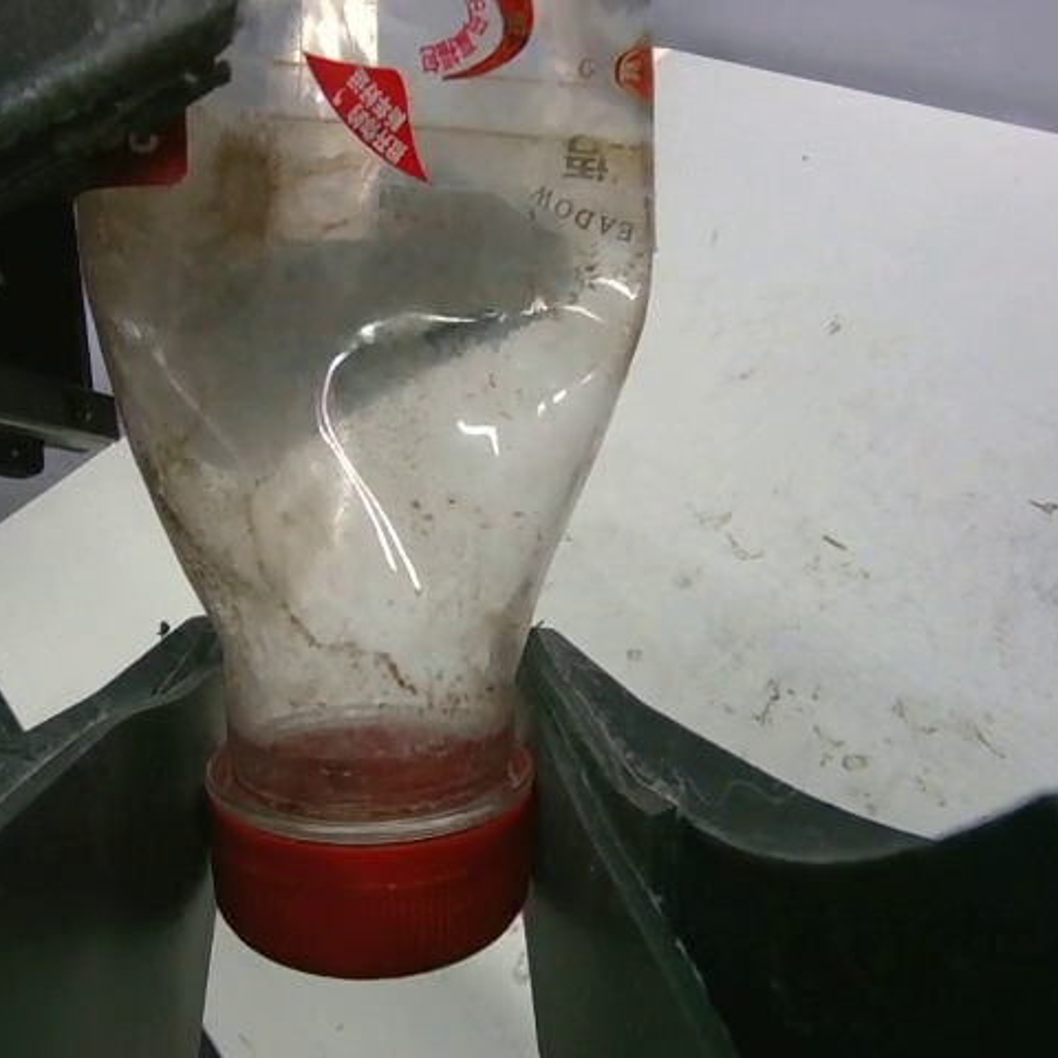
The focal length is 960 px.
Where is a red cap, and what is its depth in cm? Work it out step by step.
Location: (360, 913)
Endpoints: (216, 891), (528, 878)
Size in the image = √((528 - 216)² + (891 - 878)²) = 312 px
Actual size ≈ 3.6 cm
Distance from the camera = focal length × actual size / size in the image = 960 × 3.6 / 312 = 11.1 cm
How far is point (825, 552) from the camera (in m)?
0.444
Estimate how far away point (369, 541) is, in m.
0.102
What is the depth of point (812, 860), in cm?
4.6
